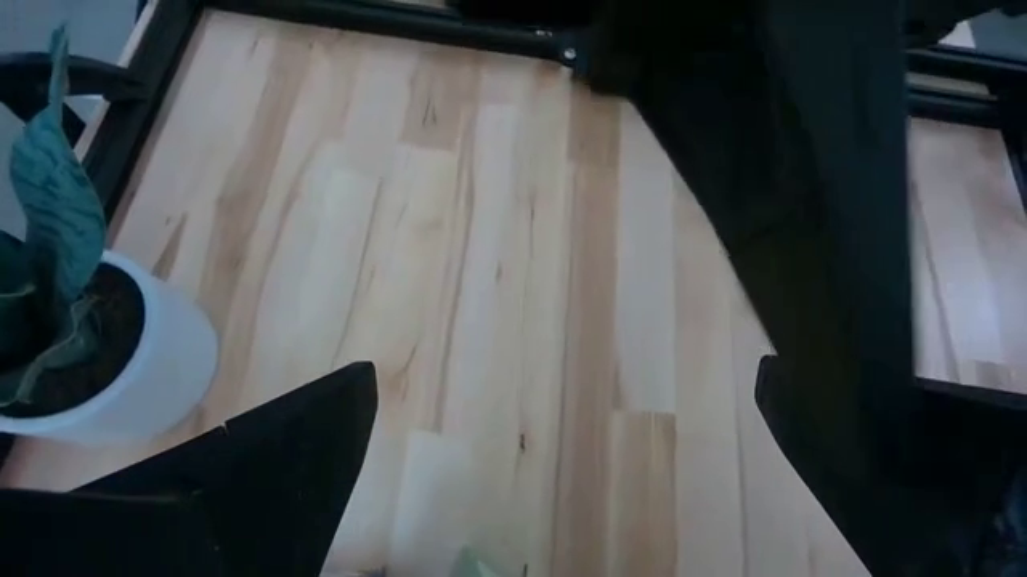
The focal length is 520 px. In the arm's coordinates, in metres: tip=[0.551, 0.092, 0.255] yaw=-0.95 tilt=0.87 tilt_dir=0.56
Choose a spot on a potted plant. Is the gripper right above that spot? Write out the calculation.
Potted plant: pixel (97, 347)
Spot straight below the gripper: (510, 517)
Offset right in the picture ≈ -0.212 m
Offset up in the picture ≈ 0.067 m
Picture right, in the arm's axes = (cos(yaw), sin(yaw)) = (cos(-0.95), sin(-0.95)) = (0.582, -0.813)
Picture up, in the arm's axes = (-sin(yaw), cos(yaw)) = (0.813, 0.582)
Move = offset right * picture right + offset up * picture up = -0.212 * (0.582, -0.813) + 0.067 * (0.813, 0.582) = (-0.069, 0.211) m
Goal = tip + move = (0.551, 0.092) + (-0.069, 0.211) = (0.482, 0.303) m
Length of the move = sqrt((-0.069)^2 + 0.211^2) = 0.222 m
Lined up (within 0.02 m)? 0.222 >= 0.02, so no
